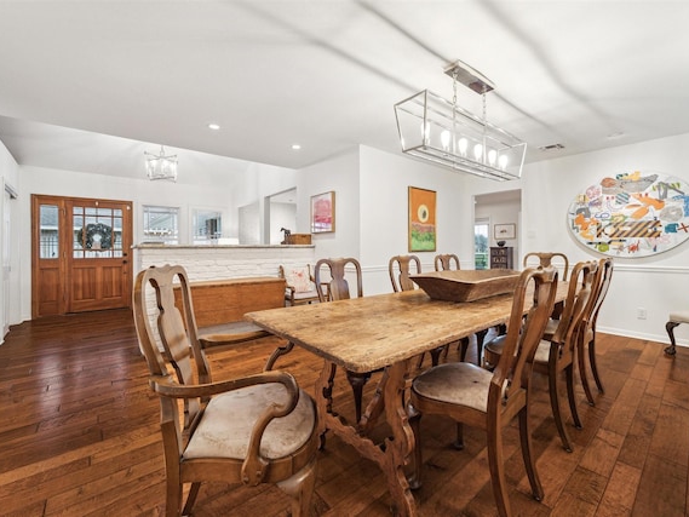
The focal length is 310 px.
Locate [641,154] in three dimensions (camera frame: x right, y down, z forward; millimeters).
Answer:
(3571, -1251, 3640)

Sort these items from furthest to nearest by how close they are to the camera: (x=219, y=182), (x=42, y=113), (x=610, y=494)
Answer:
1. (x=219, y=182)
2. (x=42, y=113)
3. (x=610, y=494)

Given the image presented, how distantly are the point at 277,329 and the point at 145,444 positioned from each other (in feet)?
3.92

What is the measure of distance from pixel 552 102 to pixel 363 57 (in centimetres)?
178

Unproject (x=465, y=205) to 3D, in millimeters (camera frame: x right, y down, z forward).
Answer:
(2119, -928, 5370)

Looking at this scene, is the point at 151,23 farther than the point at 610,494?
Yes

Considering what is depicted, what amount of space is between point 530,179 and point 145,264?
5.18m

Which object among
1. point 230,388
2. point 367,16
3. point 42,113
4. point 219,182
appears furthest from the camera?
point 219,182

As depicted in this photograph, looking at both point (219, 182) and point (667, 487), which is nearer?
point (667, 487)

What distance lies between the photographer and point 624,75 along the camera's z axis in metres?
2.24

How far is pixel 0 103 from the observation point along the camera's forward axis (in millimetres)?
2721

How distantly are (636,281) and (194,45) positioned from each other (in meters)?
5.11

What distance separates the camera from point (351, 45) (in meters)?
1.96

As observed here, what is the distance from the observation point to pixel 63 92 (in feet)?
8.49

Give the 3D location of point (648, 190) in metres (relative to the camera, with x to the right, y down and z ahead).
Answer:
(3.59, -0.80, 3.57)

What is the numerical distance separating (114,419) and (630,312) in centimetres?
530

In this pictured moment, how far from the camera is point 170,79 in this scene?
7.94 ft

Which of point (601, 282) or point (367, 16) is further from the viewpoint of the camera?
point (601, 282)

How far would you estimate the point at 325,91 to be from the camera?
258 cm

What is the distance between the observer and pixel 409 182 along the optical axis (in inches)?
177

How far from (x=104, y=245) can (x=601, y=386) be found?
289 inches

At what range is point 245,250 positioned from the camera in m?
4.22

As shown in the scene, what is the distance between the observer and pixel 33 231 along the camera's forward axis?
5.22 meters
